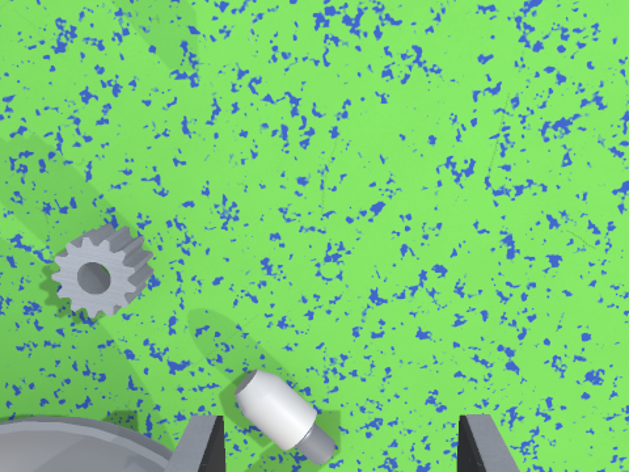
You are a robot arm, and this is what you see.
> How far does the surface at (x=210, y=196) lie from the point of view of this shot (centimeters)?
22.1 centimeters
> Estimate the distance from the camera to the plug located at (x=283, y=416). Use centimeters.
22.1 centimeters
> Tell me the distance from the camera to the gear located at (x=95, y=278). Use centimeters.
22.2 centimeters
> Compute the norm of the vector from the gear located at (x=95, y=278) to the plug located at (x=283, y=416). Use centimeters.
7.8 centimeters
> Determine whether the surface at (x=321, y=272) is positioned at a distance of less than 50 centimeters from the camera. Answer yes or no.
yes
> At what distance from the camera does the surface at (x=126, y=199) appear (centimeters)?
22.3 centimeters
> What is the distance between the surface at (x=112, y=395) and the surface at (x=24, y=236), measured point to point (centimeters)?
6.5 centimeters
